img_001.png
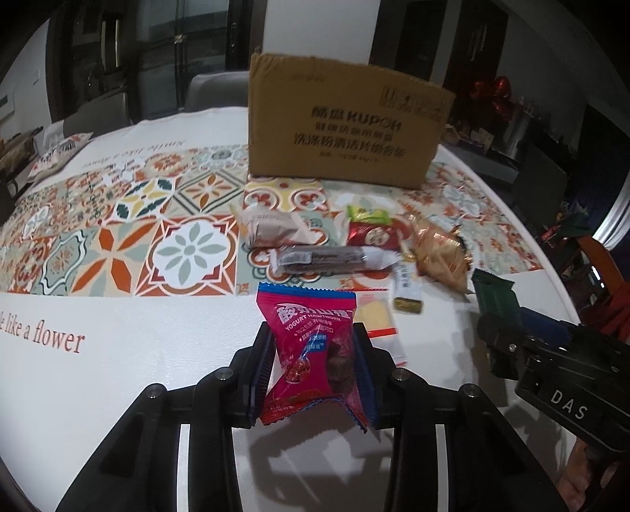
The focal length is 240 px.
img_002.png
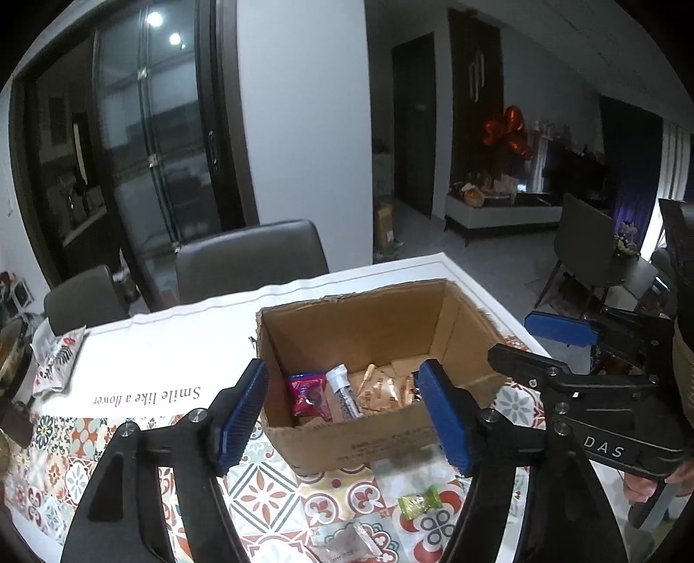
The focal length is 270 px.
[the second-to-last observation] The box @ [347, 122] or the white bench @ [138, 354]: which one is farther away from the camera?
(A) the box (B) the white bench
A
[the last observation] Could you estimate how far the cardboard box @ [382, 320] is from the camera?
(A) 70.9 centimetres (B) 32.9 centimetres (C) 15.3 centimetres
B
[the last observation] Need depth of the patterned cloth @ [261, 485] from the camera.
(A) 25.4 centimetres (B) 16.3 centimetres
A
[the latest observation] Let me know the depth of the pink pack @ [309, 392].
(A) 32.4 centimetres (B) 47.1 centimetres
A
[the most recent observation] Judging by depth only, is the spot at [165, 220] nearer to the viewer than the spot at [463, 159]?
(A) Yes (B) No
A
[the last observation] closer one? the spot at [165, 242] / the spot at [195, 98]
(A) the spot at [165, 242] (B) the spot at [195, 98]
B
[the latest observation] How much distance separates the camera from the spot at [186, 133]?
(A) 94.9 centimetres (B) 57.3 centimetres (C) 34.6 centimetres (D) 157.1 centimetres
A
